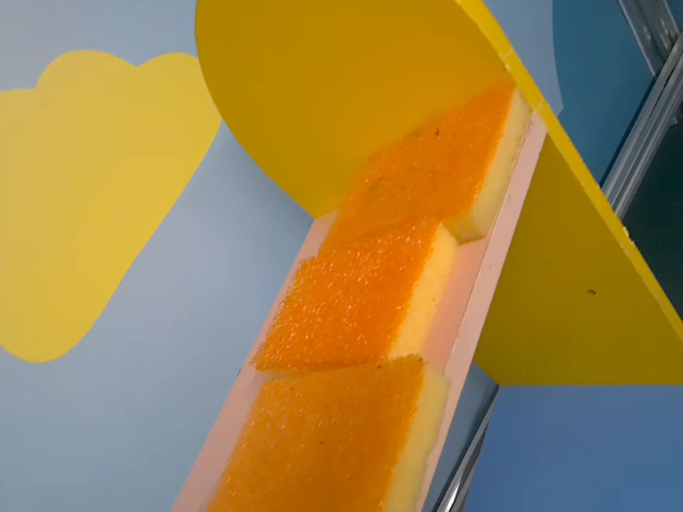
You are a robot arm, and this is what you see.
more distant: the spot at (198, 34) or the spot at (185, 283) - the spot at (185, 283)
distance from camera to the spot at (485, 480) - 0.437 m
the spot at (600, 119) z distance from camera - 0.693 m
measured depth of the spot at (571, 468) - 0.382 m
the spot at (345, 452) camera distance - 0.171 m
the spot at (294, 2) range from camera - 0.258 m
